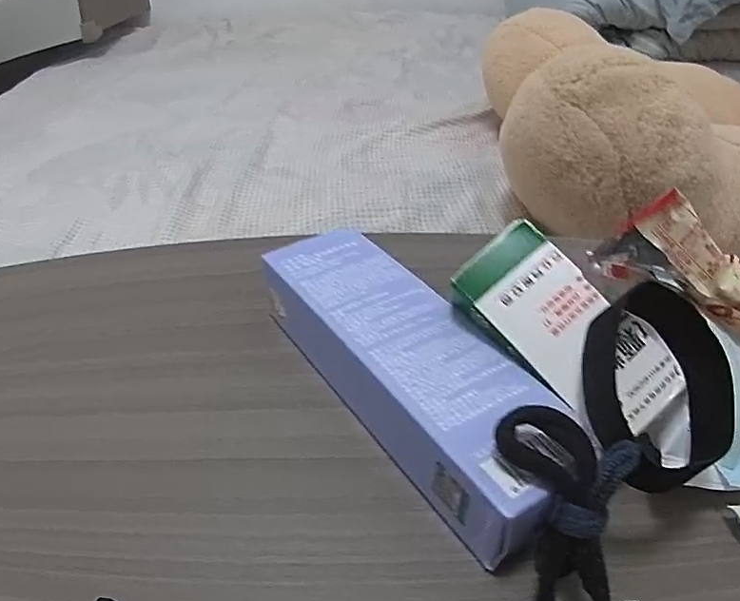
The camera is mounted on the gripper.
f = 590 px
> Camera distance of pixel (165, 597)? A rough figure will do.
15 cm
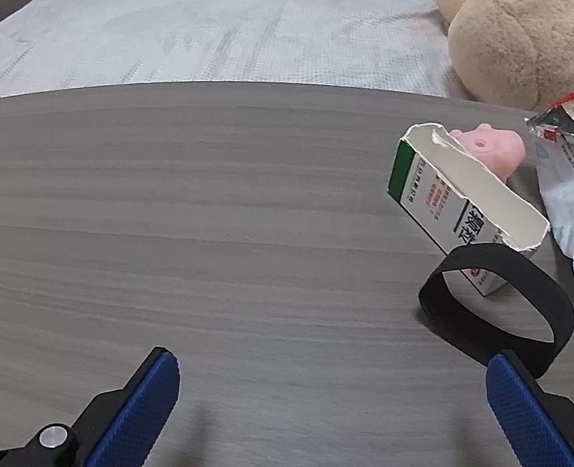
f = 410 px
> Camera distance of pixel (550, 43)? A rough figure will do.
30 cm
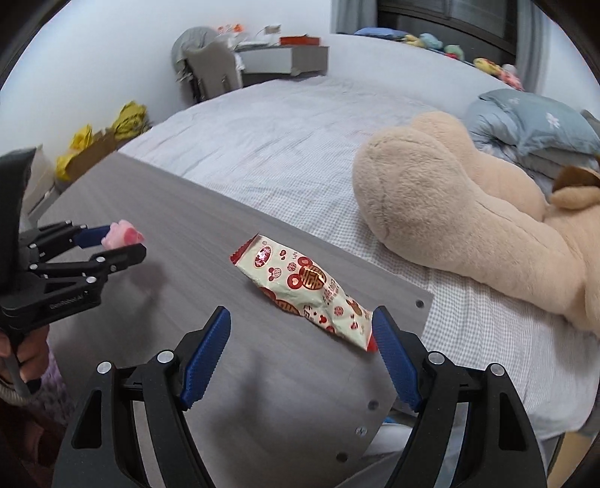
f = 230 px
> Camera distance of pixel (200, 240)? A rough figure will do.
23 cm
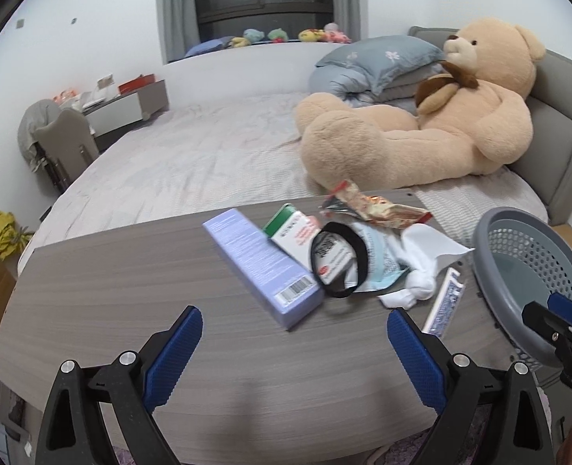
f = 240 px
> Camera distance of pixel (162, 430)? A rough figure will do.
13 cm
